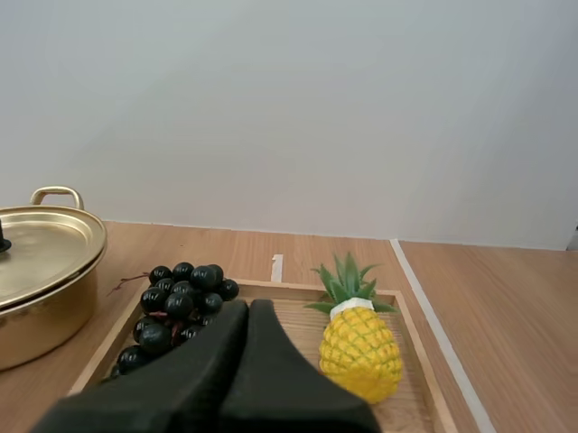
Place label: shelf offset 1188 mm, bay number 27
Which lies at the greater depth: point 24,188 or the yellow toy pineapple @ 360,346? Answer in a sentence. Seen from the camera, of point 24,188 and the yellow toy pineapple @ 360,346 the further one is point 24,188.
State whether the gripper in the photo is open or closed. The gripper appears to be closed, with its dark fingers close together.
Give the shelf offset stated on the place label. 1188 mm
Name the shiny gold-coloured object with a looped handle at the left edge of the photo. It is a metal cooking pot with a lid on it.
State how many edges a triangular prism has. A triangular prism has nine edges.
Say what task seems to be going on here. Possibly picking up or sorting toy fruit
